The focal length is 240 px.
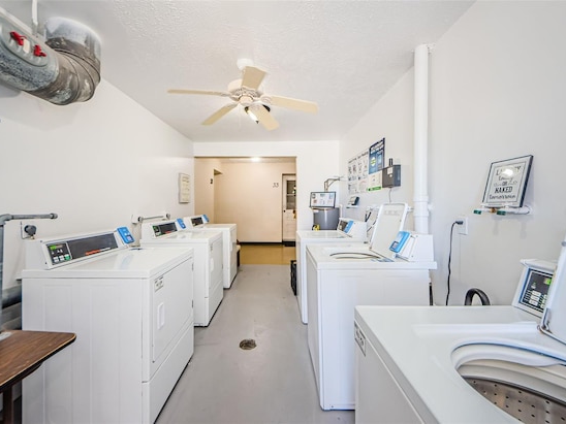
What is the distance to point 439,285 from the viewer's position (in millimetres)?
1678

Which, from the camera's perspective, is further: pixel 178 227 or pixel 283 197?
pixel 283 197

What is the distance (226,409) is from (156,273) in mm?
945

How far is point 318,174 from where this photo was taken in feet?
14.3

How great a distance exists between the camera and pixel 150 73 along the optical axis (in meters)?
1.97

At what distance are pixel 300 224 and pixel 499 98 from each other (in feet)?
11.0

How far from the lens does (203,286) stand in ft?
8.10

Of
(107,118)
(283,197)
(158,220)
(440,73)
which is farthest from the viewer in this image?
(283,197)

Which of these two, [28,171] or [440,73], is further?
[440,73]

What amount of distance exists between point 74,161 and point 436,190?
259cm

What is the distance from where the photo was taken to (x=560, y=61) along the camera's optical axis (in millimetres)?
985

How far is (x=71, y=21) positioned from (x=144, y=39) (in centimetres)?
38

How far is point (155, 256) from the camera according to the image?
5.32 ft

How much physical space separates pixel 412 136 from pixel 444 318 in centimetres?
156

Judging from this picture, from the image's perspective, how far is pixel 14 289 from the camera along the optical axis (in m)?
1.29

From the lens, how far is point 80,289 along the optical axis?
1231mm

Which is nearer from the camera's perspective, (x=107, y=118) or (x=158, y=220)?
(x=107, y=118)

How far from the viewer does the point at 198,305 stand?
2.46 m

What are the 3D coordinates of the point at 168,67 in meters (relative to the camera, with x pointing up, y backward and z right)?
(1.14, -1.88, -0.91)

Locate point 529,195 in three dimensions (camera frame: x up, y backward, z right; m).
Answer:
(0.07, -1.10, 1.05)

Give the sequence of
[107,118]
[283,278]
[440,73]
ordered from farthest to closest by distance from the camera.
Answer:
1. [283,278]
2. [107,118]
3. [440,73]

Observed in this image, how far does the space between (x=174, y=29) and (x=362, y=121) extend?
2395 millimetres

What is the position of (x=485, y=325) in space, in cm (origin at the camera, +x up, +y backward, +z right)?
(-37, -83, 65)
